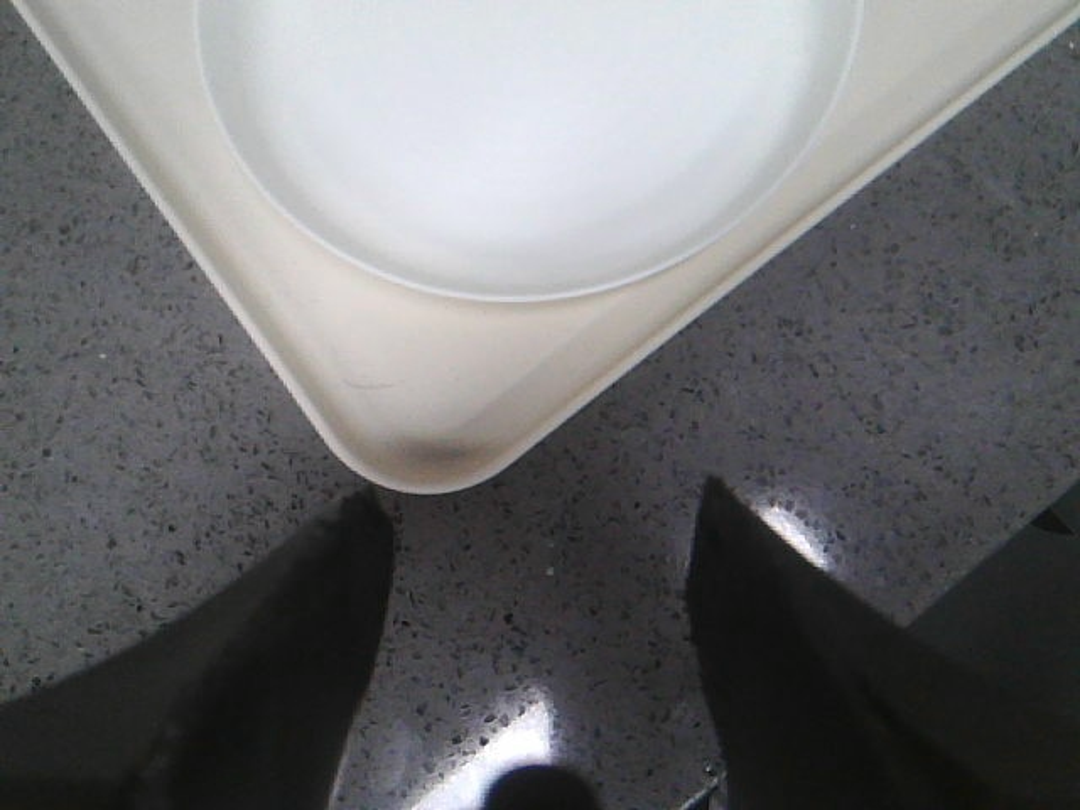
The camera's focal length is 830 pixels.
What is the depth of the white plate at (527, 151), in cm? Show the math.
Physical size: about 15.9 cm
Edges: (235, 150), (804, 150)
Apparent size = 804 - 235 = 569 px
Depth = focal length * physical size / apparent size = 830 * 15.9 / 569 = 23.2 cm
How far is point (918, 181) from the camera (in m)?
0.23
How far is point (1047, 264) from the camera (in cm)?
22.4
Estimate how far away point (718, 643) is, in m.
0.11
